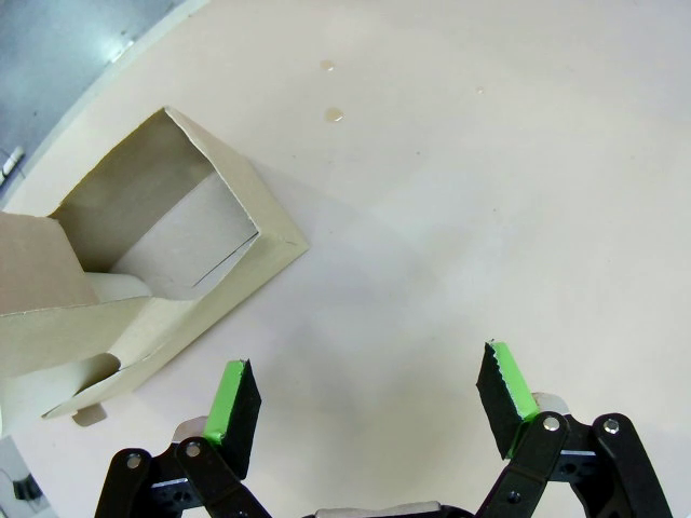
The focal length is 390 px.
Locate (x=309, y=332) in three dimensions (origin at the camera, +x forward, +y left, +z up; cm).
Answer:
(24.5, 2.3, -4.3)

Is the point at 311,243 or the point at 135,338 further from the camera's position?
the point at 311,243

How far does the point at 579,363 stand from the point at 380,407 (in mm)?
134

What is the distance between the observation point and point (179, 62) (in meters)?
0.274

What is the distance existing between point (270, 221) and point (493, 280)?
13.8 centimetres

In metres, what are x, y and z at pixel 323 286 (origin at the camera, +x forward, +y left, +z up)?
(0.245, 0.014, -0.014)

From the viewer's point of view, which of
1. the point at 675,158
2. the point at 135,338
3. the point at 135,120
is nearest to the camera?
the point at 135,338

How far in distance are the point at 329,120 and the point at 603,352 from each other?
242 mm

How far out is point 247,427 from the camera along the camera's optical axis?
0.115 m

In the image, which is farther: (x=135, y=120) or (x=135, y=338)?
(x=135, y=120)

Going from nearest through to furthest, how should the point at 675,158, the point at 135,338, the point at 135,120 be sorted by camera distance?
1. the point at 135,338
2. the point at 675,158
3. the point at 135,120

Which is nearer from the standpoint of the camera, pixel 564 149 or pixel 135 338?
pixel 135 338

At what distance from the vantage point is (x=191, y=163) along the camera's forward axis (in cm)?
23.4

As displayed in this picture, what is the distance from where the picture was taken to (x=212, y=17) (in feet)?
0.895

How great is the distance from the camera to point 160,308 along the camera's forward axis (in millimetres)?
170

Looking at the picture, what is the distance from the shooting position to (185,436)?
9.6cm

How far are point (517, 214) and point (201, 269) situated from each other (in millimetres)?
213

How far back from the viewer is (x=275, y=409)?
0.244m

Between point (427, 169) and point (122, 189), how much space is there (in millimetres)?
188

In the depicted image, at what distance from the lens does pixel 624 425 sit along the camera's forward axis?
3.02 inches

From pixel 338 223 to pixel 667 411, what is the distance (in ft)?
0.928

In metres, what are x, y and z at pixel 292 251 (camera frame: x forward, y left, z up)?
(0.227, 0.031, 0.007)

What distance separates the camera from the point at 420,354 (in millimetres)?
234
